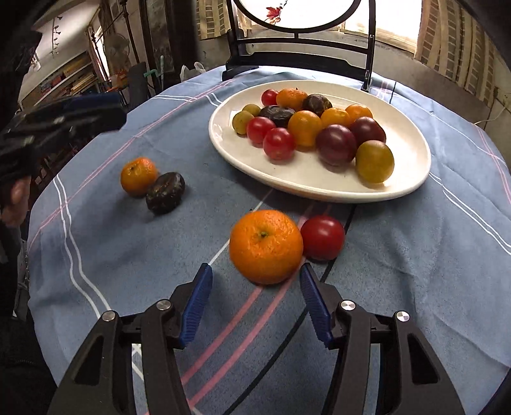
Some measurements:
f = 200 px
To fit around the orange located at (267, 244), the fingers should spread 42 millimeters.
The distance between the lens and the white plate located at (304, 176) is 166 millimeters.
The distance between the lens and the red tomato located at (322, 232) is 112 millimeters.
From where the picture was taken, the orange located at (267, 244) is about 103 millimeters away.
